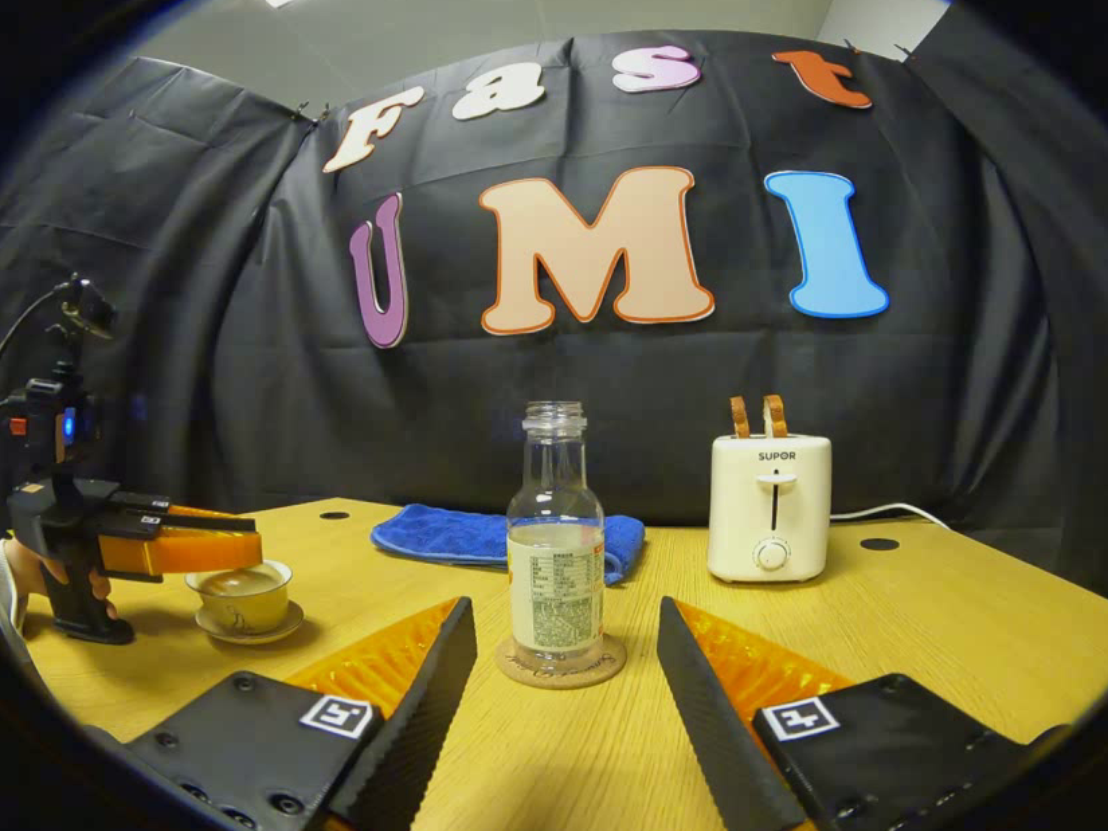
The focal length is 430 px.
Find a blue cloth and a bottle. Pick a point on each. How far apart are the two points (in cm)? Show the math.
Blue cloth: at (437, 534), depth ~ 50.9 cm
Bottle: at (556, 568), depth ~ 23.3 cm
Difference in the image plane ~ 18.0 cm
Depth difference = 50.9 - 23.3 = 27.6 cm
Total distance = sqrt(difference in the image plane**2 + depth difference**2) = sqrt(18.0**2 + 27.6**2) = 33.0 cm
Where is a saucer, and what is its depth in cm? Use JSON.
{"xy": [293, 612], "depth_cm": 25.1}
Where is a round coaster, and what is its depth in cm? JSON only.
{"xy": [610, 662], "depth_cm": 25.3}
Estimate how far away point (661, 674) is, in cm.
23.8
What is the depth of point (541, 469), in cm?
25.1
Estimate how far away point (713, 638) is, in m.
0.113
